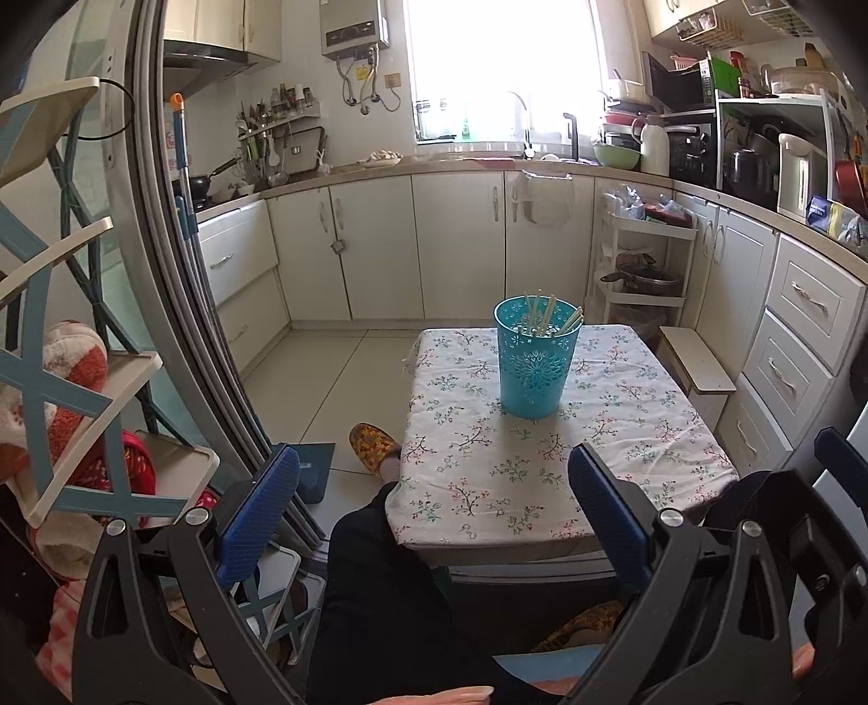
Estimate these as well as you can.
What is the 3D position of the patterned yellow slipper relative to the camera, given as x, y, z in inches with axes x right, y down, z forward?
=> (-6.1, 10.3, 34.6)
